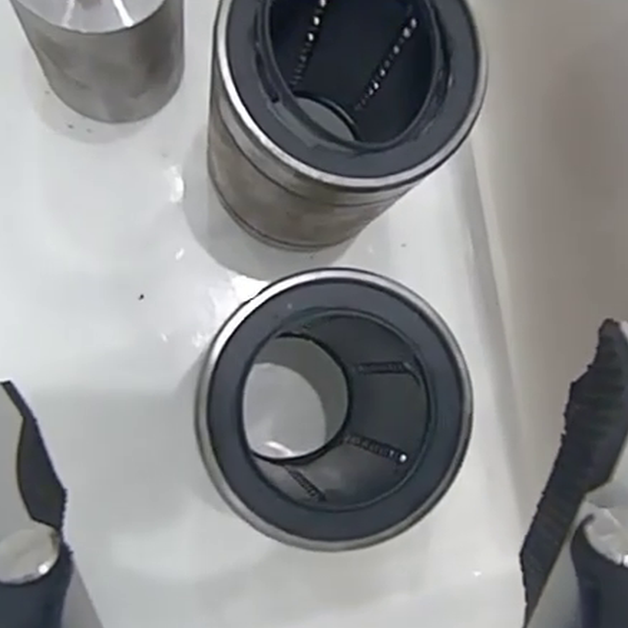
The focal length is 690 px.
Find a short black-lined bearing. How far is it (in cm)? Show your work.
Position in the image: (294, 106)
Edge pixels: (211, 77), (484, 92)
Apparent size = √((484 − 211)² + (92 − 77)²) = 273 px
True size ≈ 5.1 cm
Distance from the camera = focal length × true size / apparent size = 690 × 5.1 / 273 = 12.9 cm
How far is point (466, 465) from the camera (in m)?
0.206
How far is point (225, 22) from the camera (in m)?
0.122
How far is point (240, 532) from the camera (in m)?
0.194
